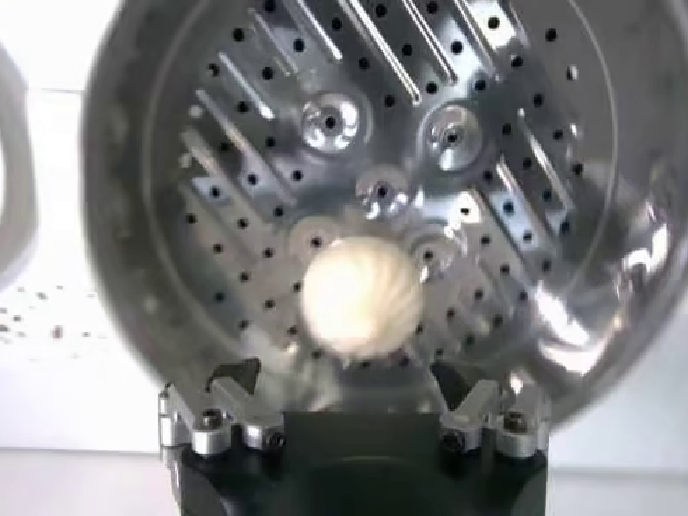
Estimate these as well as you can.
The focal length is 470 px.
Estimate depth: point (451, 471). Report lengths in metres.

0.138 metres.

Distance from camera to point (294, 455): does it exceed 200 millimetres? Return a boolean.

False

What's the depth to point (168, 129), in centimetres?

26.1 centimetres.

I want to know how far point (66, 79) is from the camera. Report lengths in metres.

0.386 metres.

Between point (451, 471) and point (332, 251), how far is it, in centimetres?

16.2 centimetres.

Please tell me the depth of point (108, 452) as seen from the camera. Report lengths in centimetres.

52.2 centimetres.

